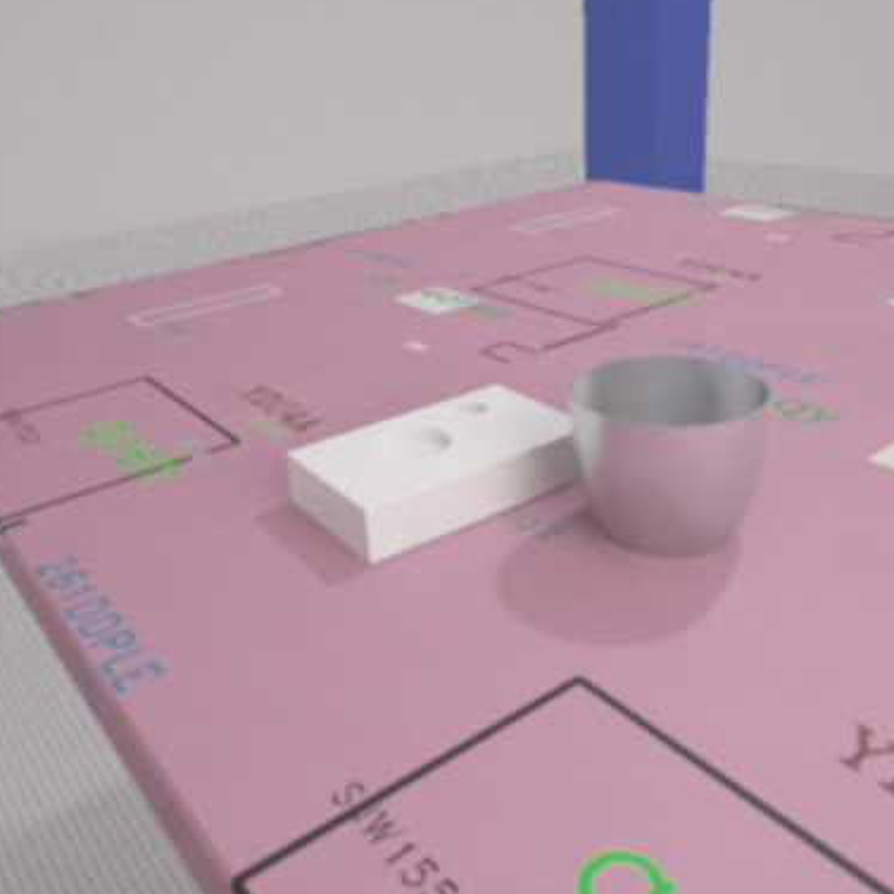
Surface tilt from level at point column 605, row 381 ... 89 deg
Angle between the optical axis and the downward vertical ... 65 deg
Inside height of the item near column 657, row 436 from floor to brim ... 0.056 meters
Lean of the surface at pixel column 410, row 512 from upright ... 0 deg
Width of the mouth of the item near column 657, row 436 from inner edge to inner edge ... 0.072 meters
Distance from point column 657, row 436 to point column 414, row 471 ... 0.105 meters
